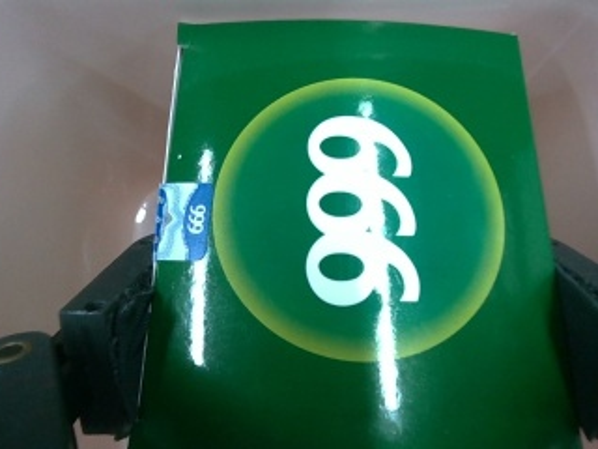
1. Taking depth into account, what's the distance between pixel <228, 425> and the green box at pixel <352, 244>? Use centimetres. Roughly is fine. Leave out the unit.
4
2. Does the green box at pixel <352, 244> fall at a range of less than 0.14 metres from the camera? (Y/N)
Y
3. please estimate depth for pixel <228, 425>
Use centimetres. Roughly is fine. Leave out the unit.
7
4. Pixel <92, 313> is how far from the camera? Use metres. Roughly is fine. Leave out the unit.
0.06
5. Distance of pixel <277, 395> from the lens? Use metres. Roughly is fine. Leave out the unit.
0.07
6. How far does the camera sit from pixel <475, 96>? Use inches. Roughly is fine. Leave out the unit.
3
